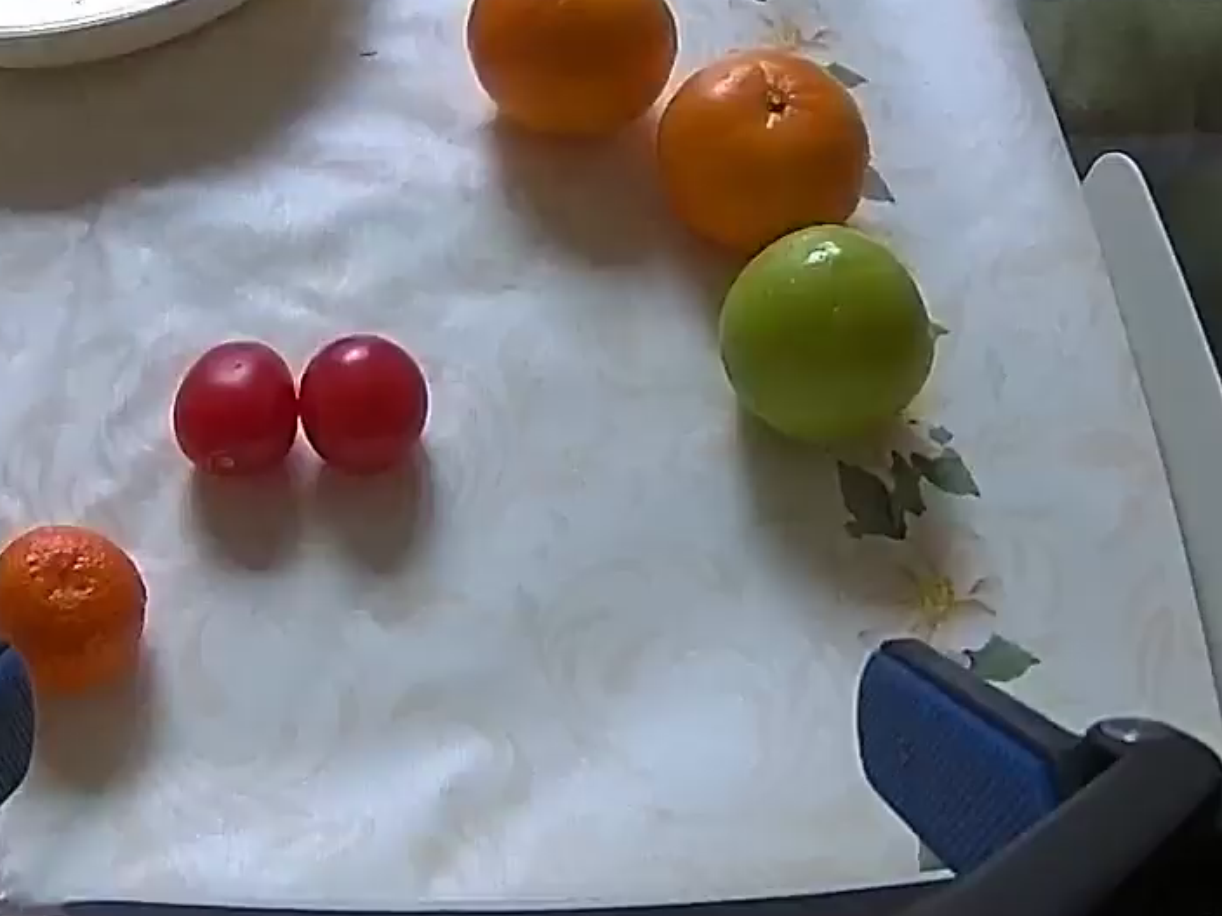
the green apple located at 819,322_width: 49 millimetres.
